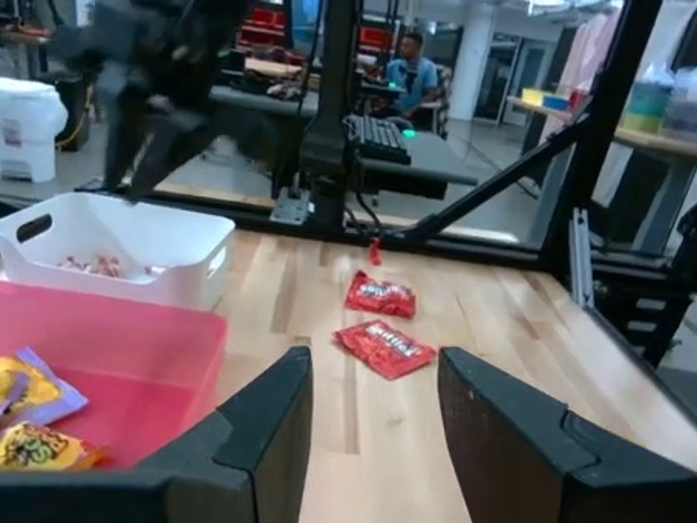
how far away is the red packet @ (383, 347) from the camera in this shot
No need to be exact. roughly 19 inches
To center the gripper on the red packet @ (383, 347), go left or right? right
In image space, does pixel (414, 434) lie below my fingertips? yes
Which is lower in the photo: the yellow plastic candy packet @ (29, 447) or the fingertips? the yellow plastic candy packet @ (29, 447)
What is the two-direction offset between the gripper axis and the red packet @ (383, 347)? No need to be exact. right: 2 inches and down: 7 inches
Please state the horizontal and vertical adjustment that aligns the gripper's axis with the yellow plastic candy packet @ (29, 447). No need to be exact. left: 7 inches and down: 5 inches
